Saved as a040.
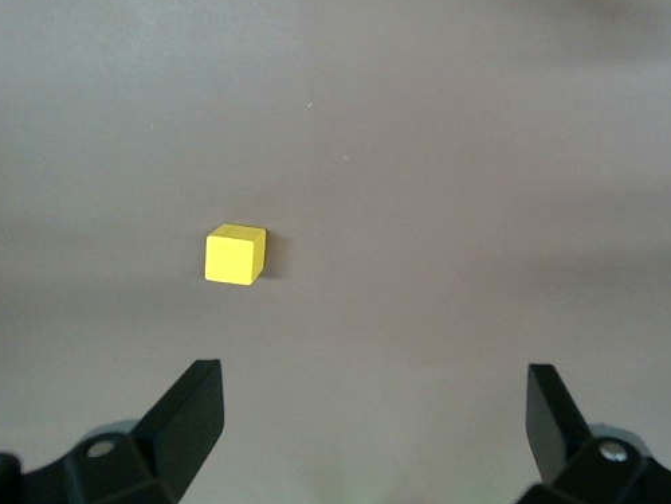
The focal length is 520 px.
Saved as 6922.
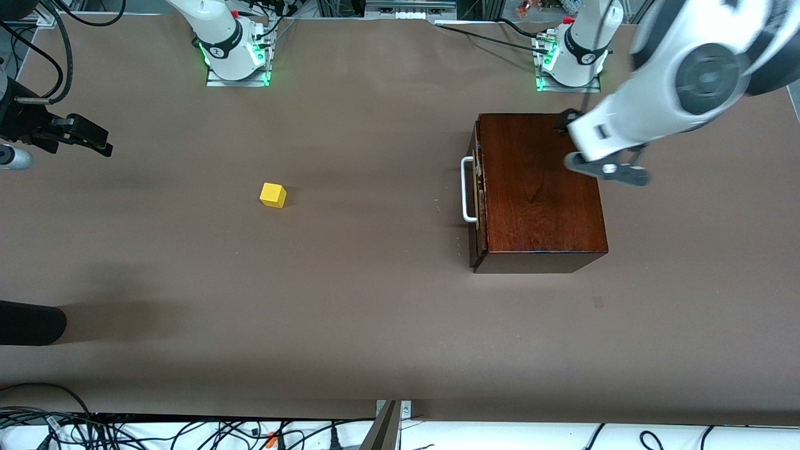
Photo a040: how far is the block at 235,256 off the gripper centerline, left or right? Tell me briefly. That's 171 mm to the left.
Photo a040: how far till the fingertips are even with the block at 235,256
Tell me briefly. Looks like 372 mm.
